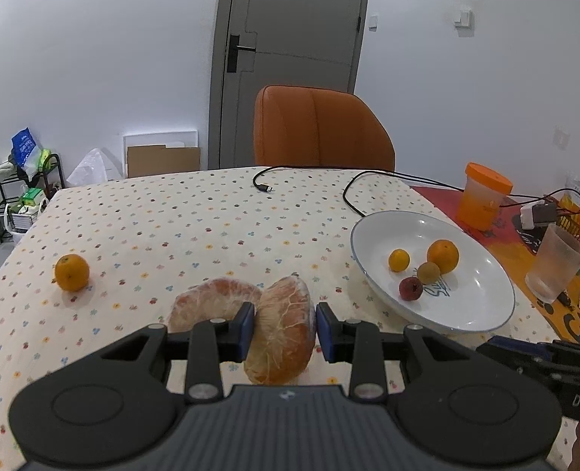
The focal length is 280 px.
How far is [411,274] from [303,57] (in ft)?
5.22

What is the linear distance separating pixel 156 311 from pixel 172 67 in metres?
1.56

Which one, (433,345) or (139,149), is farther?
(139,149)

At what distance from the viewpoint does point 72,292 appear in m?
0.22

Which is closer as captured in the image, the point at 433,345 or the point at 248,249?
the point at 433,345

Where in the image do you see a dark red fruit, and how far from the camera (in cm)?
(411, 289), 25.6 cm

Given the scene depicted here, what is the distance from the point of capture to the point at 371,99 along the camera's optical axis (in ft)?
4.83

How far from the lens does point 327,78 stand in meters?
1.56

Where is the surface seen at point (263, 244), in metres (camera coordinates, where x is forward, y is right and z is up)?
(0.326, -0.031, -0.011)

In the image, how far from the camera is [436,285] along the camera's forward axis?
0.29m

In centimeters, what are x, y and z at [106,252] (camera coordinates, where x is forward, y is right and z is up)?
(27.8, -21.3, -1.8)

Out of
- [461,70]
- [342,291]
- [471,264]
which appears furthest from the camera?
[461,70]

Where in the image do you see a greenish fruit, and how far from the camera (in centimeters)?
(427,272), 28.2 centimeters

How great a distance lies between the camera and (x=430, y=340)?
81mm

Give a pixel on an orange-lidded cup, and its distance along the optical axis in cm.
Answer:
[482,196], 42.2 cm

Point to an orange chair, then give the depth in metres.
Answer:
[322,131], 0.724 metres

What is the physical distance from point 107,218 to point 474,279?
1.628 ft

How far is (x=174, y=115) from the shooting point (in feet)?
4.73

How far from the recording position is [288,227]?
0.36m

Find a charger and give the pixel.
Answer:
(536, 215)

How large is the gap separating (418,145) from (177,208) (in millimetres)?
1185

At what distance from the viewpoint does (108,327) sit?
0.20 m

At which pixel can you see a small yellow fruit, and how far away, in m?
[398,260], 0.296 m
